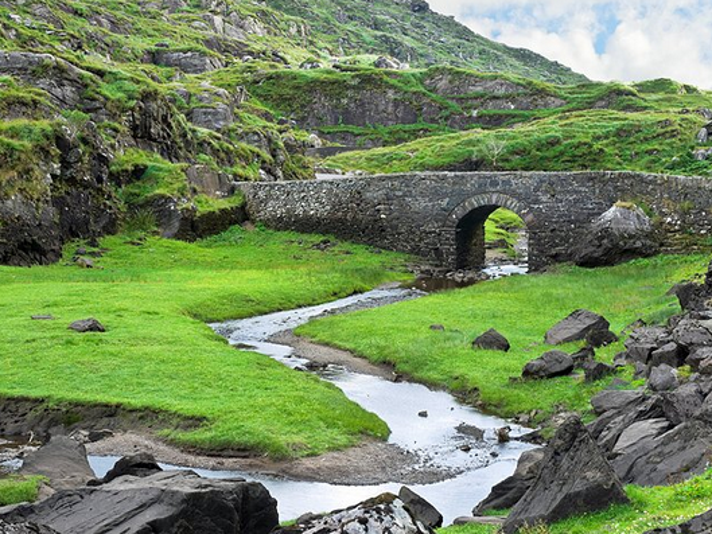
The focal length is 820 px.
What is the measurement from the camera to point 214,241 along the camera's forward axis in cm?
7203

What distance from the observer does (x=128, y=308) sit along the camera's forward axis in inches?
1625

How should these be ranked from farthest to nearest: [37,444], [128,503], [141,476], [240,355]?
[240,355] > [37,444] > [141,476] > [128,503]

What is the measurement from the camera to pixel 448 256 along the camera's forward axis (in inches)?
2664

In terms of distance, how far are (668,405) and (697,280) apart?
23341mm

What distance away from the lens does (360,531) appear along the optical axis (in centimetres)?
1200

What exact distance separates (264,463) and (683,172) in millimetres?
63008

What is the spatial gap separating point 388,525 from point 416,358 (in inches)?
881

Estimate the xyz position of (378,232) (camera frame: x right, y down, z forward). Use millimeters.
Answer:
(2006, -3062, 71598)

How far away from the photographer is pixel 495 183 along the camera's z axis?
64.4m

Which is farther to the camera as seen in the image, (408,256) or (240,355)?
(408,256)

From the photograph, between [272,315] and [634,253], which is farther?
[634,253]

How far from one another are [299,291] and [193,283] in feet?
22.5

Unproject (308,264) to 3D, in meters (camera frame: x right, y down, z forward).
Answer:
(-3.70, -0.21, 64.47)

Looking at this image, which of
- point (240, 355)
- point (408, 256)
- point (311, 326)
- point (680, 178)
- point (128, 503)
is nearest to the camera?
point (128, 503)

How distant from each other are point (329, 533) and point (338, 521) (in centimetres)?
28

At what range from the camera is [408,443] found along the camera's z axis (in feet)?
84.0

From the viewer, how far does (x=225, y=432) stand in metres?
24.7

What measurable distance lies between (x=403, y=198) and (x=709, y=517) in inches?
2332

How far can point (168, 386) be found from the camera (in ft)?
94.2

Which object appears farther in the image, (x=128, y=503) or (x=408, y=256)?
(x=408, y=256)

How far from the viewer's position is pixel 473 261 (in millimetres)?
70985

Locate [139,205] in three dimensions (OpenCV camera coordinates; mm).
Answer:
(-18259, -5219, 69407)
